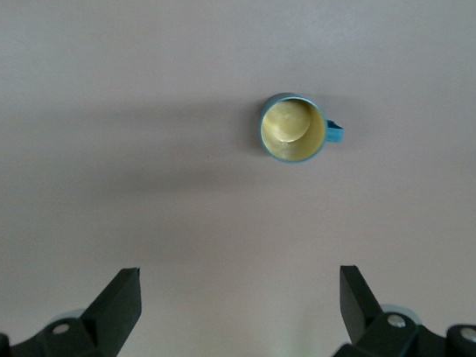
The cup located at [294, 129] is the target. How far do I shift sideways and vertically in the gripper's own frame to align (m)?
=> Shift 0.060 metres right and 0.049 metres up.
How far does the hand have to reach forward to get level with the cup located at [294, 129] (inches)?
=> Roughly 13.4 inches ahead of the tips.
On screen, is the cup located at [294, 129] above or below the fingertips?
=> The cup located at [294, 129] appears above the fingertips in the photo.
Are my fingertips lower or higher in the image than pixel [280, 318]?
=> In the image, the fingertips appear higher than pixel [280, 318].
